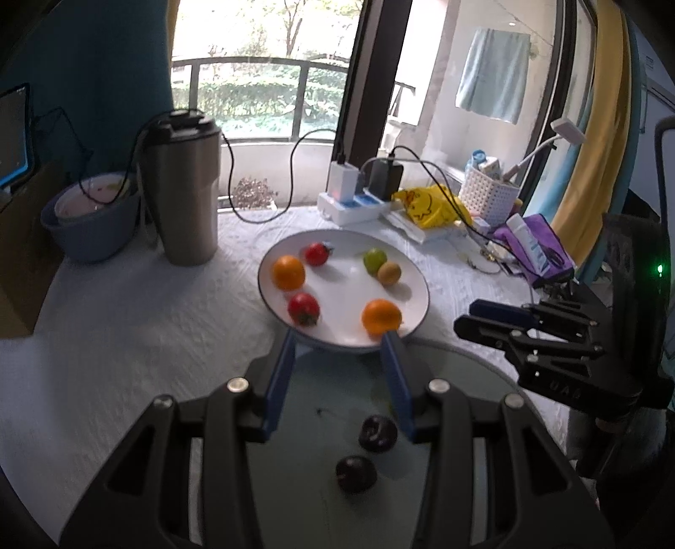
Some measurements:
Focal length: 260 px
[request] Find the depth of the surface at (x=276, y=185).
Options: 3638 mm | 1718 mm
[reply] 1718 mm
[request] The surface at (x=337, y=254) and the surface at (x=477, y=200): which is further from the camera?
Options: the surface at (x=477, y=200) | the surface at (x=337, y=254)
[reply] the surface at (x=477, y=200)
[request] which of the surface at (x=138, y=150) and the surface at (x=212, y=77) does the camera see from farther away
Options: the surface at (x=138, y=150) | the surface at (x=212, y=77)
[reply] the surface at (x=212, y=77)
